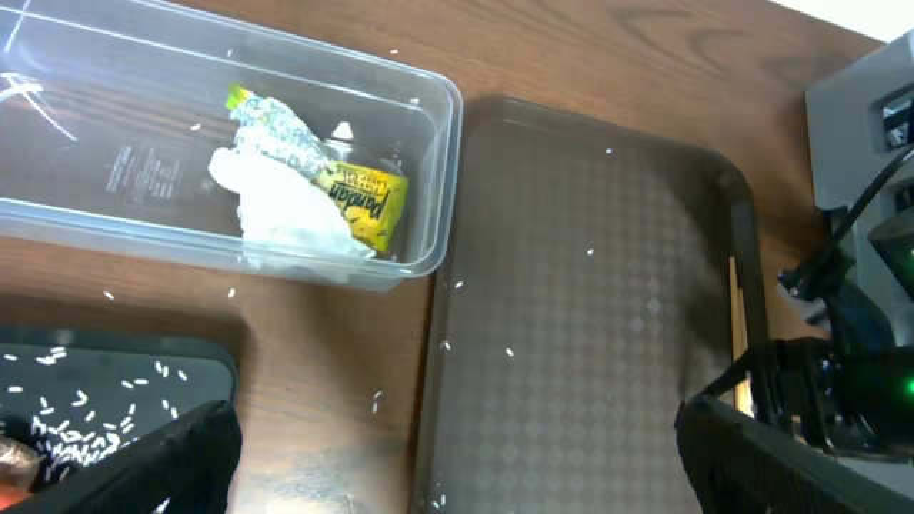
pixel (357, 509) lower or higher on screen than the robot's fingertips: Lower
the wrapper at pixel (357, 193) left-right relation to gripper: Left
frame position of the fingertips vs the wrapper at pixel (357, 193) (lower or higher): Lower
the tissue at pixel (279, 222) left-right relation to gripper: Left
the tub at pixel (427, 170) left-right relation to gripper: Left
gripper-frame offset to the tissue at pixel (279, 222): Left by 0.115 meters / down by 0.037 meters / forward by 0.204 meters
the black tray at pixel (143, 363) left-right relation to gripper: Left
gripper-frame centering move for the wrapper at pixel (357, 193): Left by 0.075 meters / down by 0.036 meters
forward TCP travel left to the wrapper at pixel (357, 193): 0.257 meters
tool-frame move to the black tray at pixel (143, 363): Left by 0.194 meters / down by 0.110 meters / forward by 0.154 meters
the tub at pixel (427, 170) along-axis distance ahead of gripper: 0.240 meters
